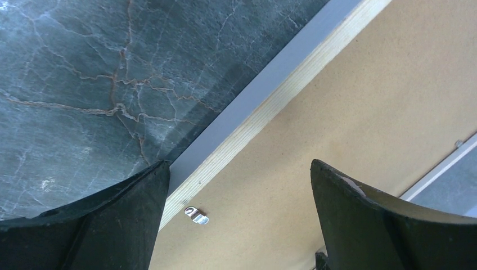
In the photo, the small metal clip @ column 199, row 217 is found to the left of the gripper.
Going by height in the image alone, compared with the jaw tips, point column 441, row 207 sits lower.
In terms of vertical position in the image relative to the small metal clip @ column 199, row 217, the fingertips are further up.
